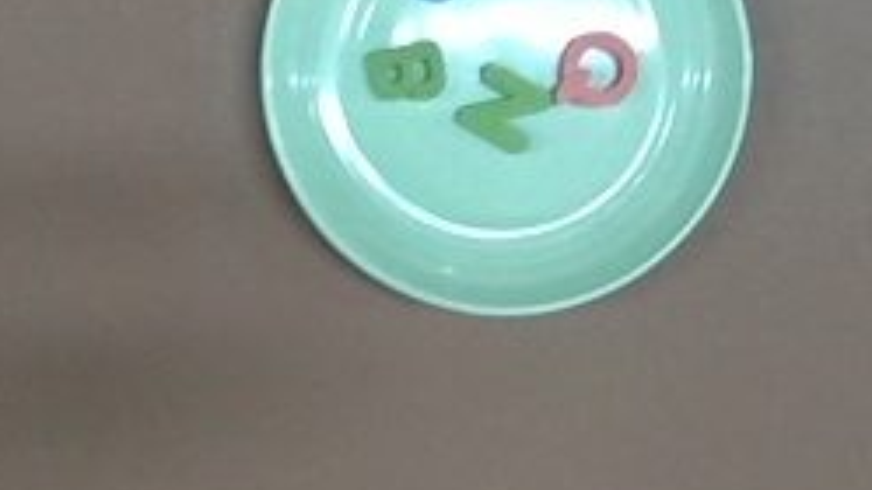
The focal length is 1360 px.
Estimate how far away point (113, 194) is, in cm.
57.5
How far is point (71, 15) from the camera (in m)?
0.575
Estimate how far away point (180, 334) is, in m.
0.576
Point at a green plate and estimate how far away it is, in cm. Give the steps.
Location: (506, 239)
Opposite edges: (260, 70), (751, 70)
Apparent span = 751 - 260 = 491 px
Actual span ≈ 20.0 cm
Distance from the camera = focal length · actual span / apparent span = 1360 · 20.0 / 491 = 55.4 cm
